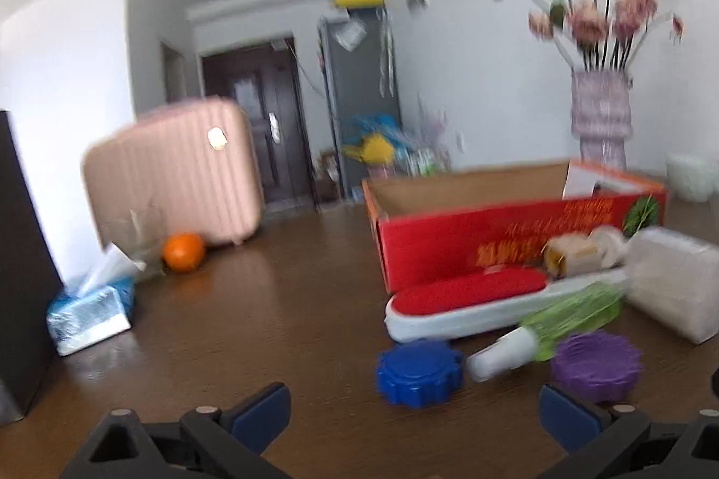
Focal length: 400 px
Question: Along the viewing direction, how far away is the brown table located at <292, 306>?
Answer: About 0.369 metres

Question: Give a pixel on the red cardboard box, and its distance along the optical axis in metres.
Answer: <503, 237>, 0.359 metres

